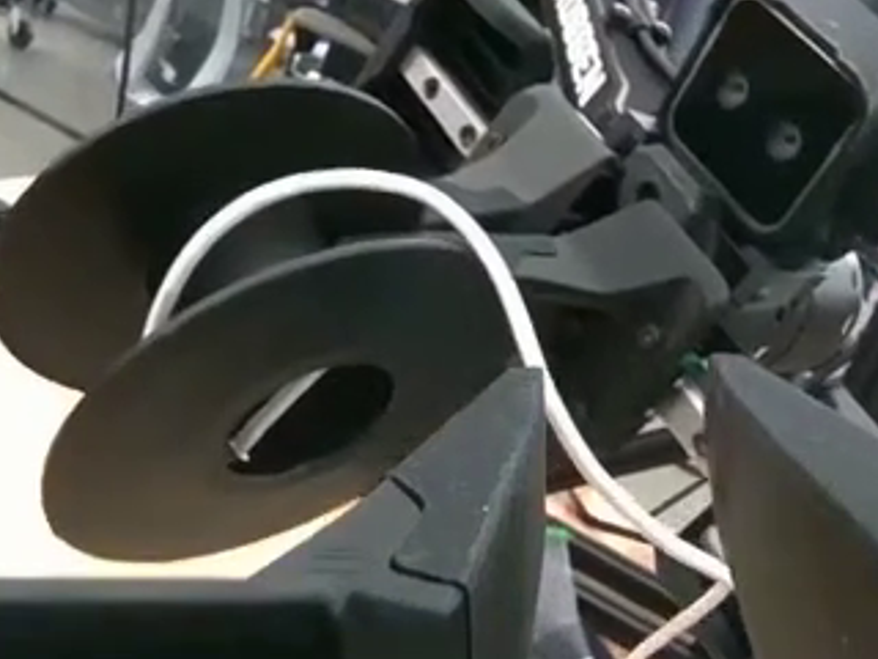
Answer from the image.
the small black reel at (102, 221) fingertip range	7.5 centimeters
